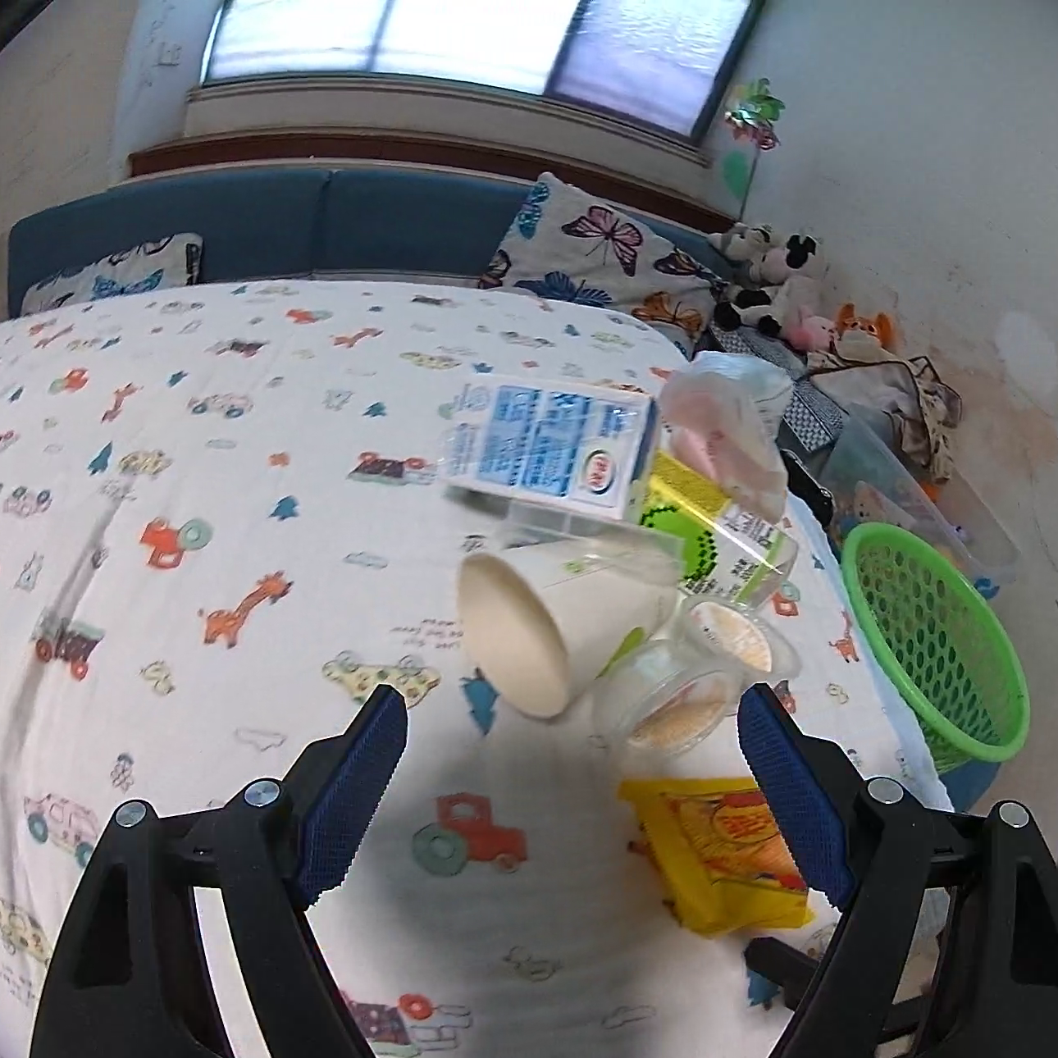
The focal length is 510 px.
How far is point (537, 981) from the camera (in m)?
0.141
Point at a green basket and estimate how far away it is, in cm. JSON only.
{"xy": [937, 638], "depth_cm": 46.7}
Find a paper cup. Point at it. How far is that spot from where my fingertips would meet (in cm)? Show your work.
Where the fingertips would meet: at (567, 689), depth ≈ 13.1 cm
Paper cup: at (599, 601), depth ≈ 19.6 cm
Forward = object depth - fingertip depth = 19.6 - 13.1 = 6.5 cm
Right of the fingertips ≈ 1.3 cm
Down from the fingertips ≈ -1.8 cm
Straight-line distance = √(forward² + right² + down²) = √(6.5² + 1.3² + (-1.8)²) = 6.9 cm
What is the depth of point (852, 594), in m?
0.348
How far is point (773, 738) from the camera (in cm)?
9.4
